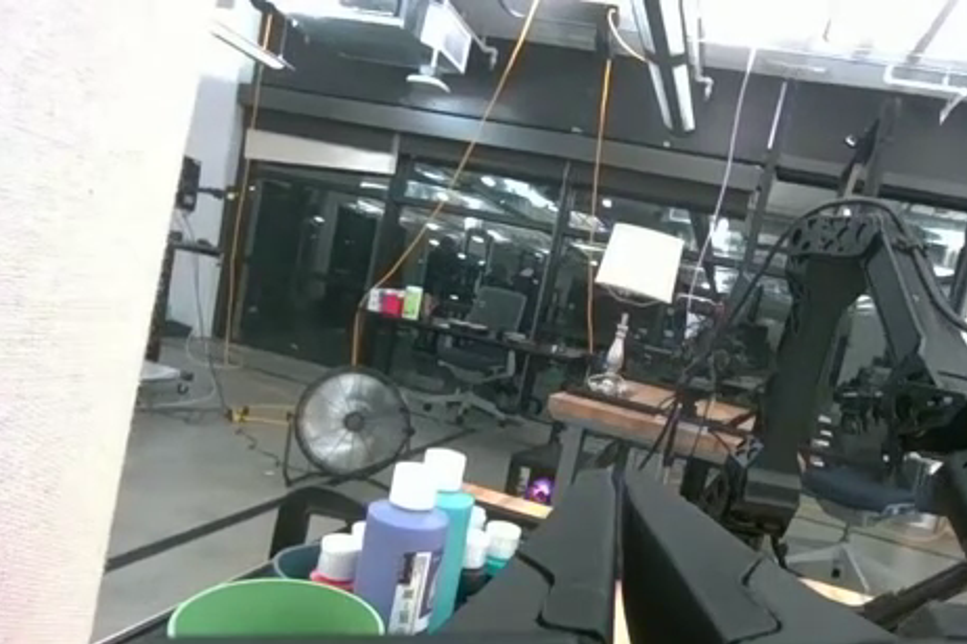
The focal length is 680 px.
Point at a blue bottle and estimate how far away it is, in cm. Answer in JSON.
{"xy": [407, 521], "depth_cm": 43.1}
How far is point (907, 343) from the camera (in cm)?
49.7
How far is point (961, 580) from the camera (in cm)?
66.5
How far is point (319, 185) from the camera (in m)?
4.584
